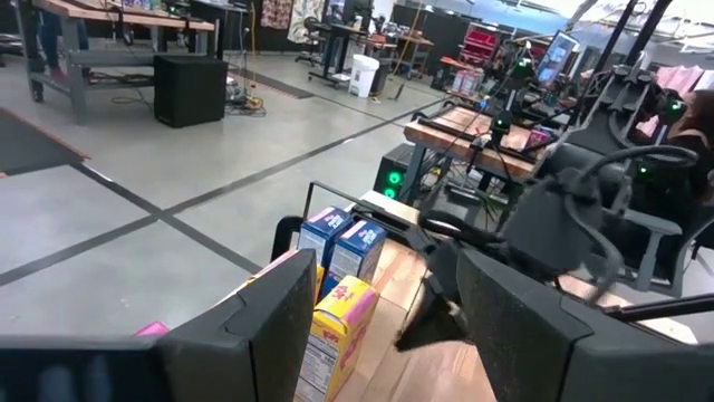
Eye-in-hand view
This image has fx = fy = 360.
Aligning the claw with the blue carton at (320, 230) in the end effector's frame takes 59 mm left and 128 mm down.
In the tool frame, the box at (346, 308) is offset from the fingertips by 23 mm left, 150 mm down and 185 mm forward.
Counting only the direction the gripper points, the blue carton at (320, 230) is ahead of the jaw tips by 311 mm.
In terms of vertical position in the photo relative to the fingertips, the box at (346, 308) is further down.
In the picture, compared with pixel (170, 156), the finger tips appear lower.
